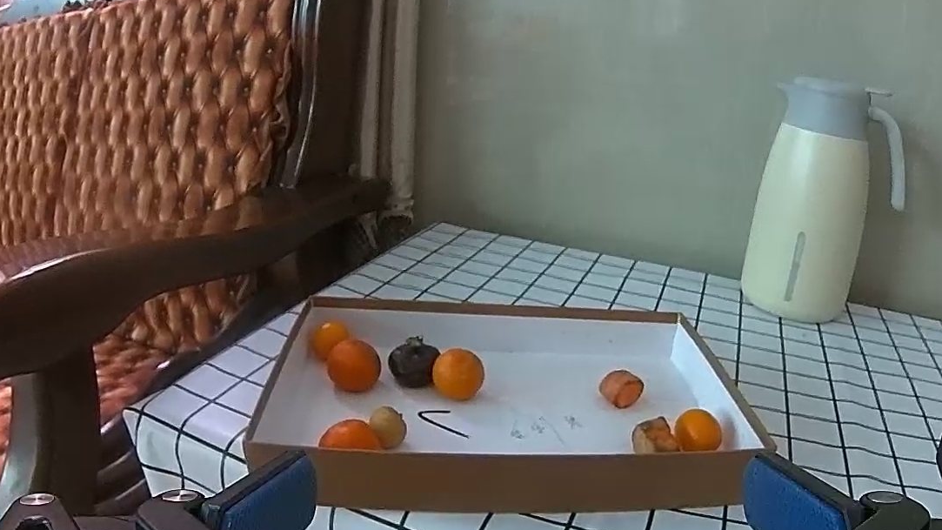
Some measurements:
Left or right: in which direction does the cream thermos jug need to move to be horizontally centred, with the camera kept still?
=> left
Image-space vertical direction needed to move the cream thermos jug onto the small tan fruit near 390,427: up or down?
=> down
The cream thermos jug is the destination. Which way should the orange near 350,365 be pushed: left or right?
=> right
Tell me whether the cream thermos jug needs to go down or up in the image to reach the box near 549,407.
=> down
